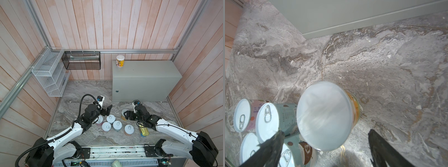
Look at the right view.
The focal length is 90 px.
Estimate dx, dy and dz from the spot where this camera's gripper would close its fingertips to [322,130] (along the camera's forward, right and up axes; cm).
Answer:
(1.1, -0.3, -0.2)

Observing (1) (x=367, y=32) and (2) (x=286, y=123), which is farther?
(1) (x=367, y=32)

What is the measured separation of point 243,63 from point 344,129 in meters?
0.51

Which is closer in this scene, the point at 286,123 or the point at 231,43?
the point at 286,123

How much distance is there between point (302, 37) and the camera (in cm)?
26.2

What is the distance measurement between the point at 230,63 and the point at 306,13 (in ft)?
1.79

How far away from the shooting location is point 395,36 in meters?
0.18

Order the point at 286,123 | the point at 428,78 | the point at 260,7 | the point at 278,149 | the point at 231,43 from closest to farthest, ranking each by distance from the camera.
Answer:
1. the point at 278,149
2. the point at 428,78
3. the point at 286,123
4. the point at 260,7
5. the point at 231,43

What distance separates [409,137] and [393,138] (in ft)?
0.07

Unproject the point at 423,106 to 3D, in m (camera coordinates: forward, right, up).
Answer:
(0.153, 0.124, -0.031)

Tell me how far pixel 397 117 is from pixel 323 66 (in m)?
0.17

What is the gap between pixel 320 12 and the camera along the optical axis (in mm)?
171

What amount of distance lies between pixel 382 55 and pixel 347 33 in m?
0.09

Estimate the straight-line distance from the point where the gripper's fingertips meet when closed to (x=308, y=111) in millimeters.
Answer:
36

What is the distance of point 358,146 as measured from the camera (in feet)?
0.56

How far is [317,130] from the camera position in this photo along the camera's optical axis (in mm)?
107

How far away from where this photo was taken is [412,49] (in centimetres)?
16.8

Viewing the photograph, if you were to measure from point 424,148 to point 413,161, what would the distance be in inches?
0.92

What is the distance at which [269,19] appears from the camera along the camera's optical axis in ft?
1.14

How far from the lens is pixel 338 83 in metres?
0.20

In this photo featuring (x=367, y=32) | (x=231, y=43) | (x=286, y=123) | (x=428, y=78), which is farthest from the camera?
(x=231, y=43)

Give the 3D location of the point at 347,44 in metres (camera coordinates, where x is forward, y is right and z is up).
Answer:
(0.209, 0.022, 0.081)

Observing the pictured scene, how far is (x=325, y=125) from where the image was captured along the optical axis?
0.348 ft

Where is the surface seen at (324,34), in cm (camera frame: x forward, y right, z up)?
(22.9, -3.2, 11.5)

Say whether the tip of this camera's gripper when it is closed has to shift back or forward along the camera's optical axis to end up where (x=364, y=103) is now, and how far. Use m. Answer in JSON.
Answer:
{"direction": "forward", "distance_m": 0.084}

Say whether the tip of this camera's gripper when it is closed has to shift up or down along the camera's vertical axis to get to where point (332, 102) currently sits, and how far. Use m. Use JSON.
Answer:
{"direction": "up", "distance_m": 0.029}
